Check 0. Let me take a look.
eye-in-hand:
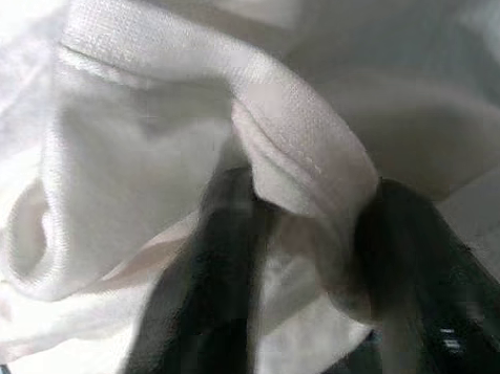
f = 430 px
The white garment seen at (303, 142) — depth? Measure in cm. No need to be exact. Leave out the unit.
7
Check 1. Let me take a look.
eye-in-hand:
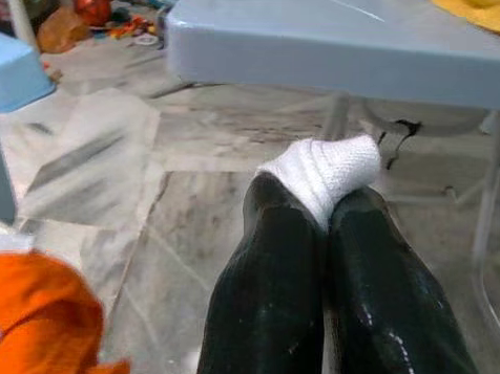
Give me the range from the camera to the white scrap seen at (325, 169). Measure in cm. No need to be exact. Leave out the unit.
8
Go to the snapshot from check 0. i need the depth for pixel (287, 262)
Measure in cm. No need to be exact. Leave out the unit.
9
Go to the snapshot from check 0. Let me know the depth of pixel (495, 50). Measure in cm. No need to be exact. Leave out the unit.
11
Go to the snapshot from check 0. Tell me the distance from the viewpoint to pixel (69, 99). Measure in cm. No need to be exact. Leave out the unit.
8
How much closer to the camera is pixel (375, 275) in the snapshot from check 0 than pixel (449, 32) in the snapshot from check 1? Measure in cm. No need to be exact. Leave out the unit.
23
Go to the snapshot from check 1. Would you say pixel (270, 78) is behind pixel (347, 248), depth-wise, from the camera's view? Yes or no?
Yes.
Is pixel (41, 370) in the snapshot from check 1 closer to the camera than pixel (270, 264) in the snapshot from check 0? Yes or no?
No.
